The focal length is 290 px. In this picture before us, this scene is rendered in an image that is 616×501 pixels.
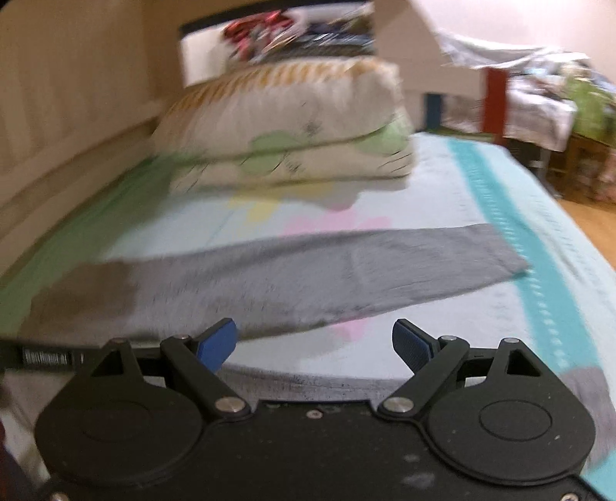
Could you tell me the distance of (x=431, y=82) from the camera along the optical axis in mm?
801

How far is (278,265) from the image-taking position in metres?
0.380

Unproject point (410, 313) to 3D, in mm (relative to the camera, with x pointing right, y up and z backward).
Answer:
(101, -54, -293)

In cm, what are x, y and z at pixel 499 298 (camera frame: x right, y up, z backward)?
(21.7, -4.1, -28.7)

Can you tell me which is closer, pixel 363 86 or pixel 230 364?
pixel 230 364

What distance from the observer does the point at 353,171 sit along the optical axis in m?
0.550

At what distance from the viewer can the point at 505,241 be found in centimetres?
36.0

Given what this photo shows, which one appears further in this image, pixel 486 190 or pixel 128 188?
pixel 128 188

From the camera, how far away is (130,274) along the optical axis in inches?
15.68

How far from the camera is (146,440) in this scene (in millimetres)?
41

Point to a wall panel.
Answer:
[77, 96]

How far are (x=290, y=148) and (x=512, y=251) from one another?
1.461 ft

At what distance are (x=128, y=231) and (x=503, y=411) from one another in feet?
2.192

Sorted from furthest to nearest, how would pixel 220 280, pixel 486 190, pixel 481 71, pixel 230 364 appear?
pixel 481 71 → pixel 486 190 → pixel 220 280 → pixel 230 364

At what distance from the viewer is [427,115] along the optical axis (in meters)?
0.911

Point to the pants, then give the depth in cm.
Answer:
[308,270], 36.6 cm

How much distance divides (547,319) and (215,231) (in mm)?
512

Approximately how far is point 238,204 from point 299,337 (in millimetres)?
347

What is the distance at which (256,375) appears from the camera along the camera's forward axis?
256mm
